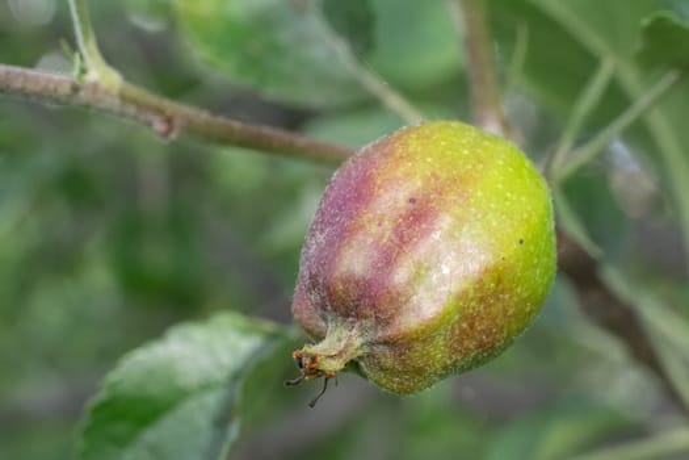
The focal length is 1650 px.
Prompt: need width of the unripe apple
Response: roughly 1.4in

Prompt: Which has the larger distance to the camera, the thin twig at (620, 124) or the unripe apple?
Response: the thin twig

